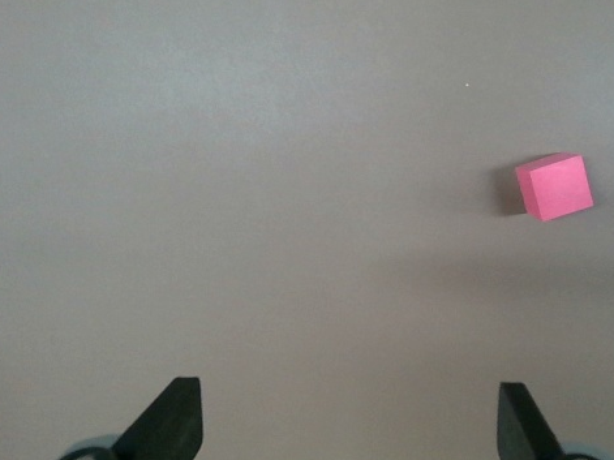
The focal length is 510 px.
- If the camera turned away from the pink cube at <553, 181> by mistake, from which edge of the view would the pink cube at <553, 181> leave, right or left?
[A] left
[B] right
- B
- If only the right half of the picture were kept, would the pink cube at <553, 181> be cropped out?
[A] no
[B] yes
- A
